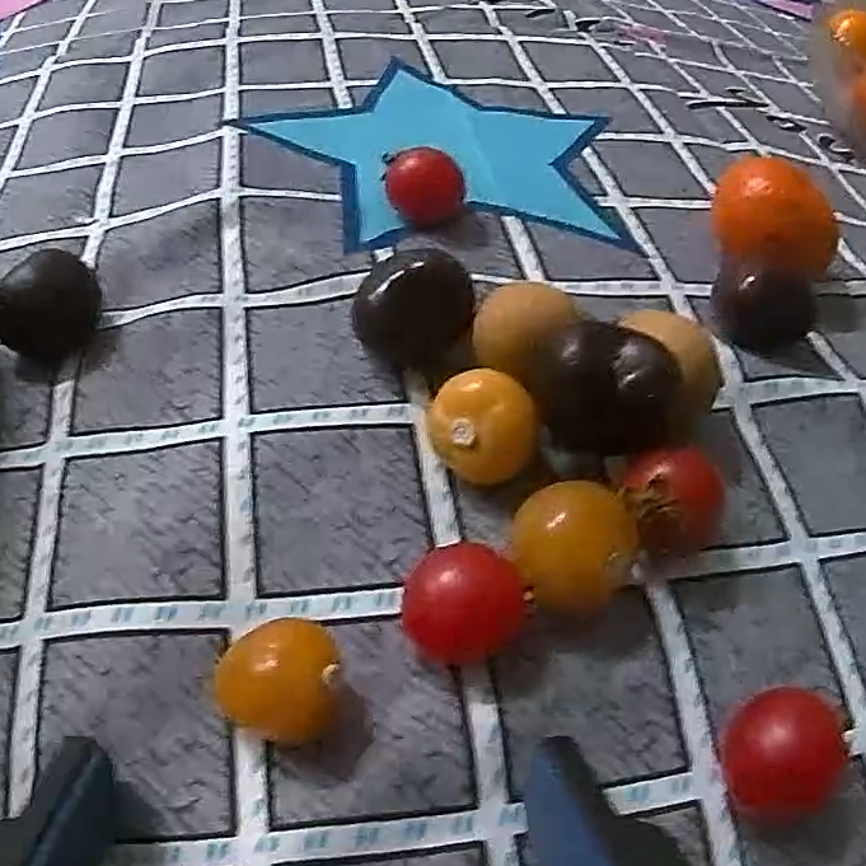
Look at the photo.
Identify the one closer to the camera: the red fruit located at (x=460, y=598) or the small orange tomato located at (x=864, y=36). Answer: the red fruit
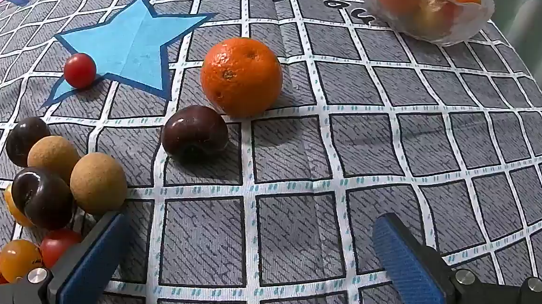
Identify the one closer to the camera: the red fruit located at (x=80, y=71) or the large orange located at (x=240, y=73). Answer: the large orange
